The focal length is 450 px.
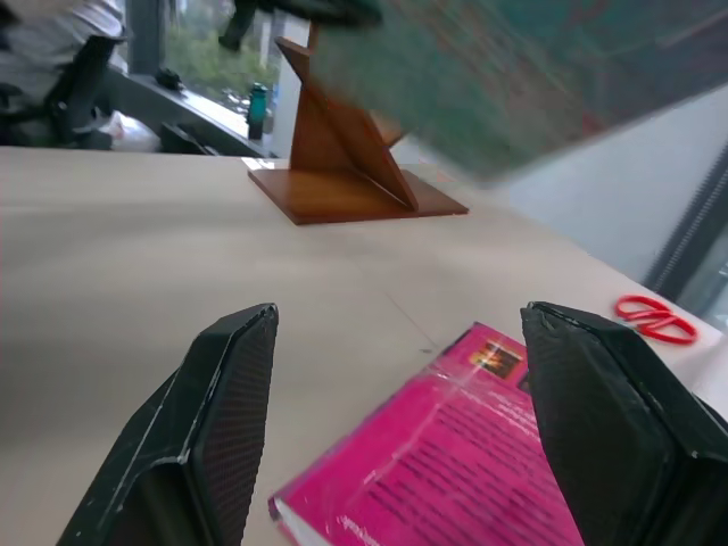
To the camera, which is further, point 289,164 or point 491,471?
point 289,164

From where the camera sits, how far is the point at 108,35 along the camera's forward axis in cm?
110.6

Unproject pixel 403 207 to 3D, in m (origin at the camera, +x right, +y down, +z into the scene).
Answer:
(0.060, -0.091, 0.616)

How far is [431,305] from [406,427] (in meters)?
0.184

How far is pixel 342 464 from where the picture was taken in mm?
231

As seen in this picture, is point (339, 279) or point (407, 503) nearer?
point (407, 503)

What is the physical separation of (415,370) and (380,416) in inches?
3.61

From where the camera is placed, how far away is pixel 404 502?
0.218 metres

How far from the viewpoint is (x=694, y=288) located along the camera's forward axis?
74.7 centimetres

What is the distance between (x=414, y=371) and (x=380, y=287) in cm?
11.4

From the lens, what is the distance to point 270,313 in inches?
3.84

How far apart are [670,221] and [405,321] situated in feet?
2.029

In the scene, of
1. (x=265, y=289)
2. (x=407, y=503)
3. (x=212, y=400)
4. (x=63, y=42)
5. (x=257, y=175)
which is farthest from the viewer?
(x=63, y=42)

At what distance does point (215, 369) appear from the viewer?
6.9cm

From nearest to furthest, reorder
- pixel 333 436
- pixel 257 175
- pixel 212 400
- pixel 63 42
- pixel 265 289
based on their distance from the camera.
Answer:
pixel 212 400 → pixel 333 436 → pixel 265 289 → pixel 257 175 → pixel 63 42

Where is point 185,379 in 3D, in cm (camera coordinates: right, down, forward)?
(-2.6, 1.6, 6.8)

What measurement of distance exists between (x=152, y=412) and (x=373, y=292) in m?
0.368

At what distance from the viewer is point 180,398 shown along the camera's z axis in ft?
0.213

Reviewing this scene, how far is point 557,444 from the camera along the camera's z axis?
8.1cm

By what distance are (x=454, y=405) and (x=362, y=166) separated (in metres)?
0.452

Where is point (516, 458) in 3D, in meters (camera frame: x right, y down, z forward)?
(0.089, 0.105, 0.253)

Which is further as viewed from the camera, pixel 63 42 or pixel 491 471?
pixel 63 42

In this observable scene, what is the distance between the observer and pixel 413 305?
425 millimetres
